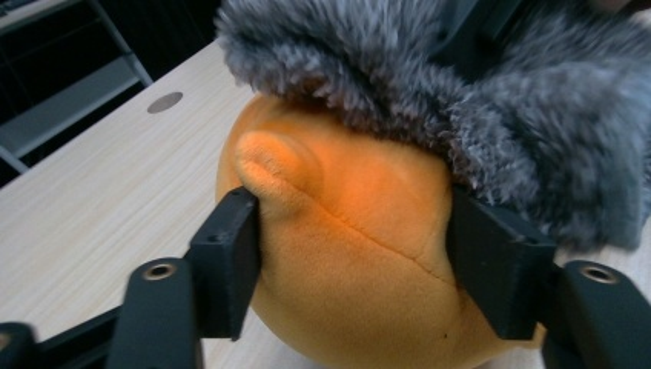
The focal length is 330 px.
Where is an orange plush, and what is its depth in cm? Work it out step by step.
Location: (360, 299)
Edge pixels: (261, 274), (450, 197)
Apparent size = sqrt((450 - 261)^2 + (274 - 197)^2) = 204 px
Physical size ≈ 5.3 cm
Distance from the camera = focal length * physical size / apparent size = 330 * 5.3 / 204 = 8.6 cm
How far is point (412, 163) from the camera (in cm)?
9.6
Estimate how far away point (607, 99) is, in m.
0.08
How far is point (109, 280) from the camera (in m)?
0.23
